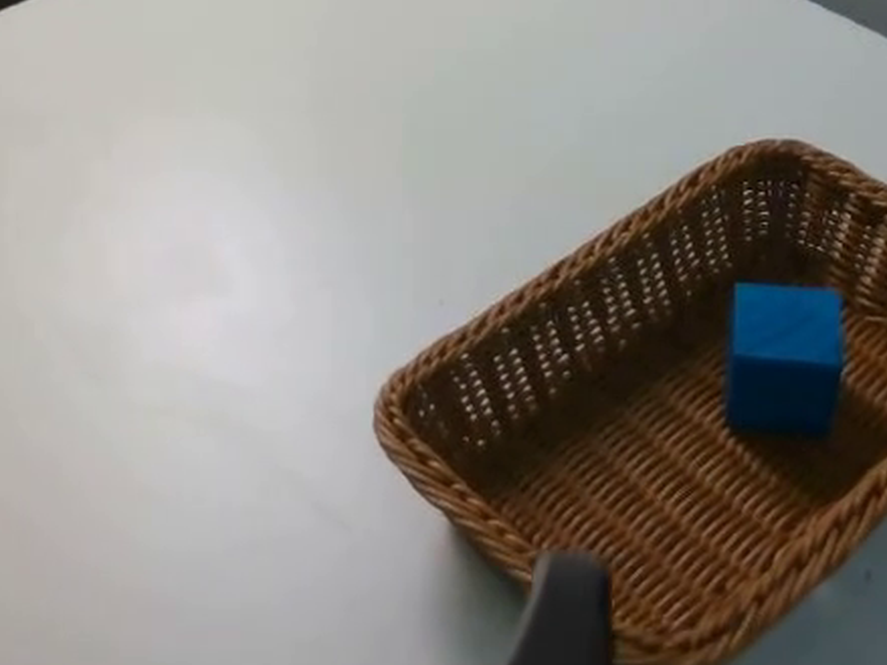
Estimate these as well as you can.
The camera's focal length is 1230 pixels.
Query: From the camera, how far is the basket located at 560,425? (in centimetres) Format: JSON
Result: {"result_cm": 61.8}
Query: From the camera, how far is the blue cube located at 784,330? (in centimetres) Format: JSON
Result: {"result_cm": 58.7}
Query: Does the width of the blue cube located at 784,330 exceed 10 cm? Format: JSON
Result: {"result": false}
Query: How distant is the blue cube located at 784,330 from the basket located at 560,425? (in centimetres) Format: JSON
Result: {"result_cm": 12.1}
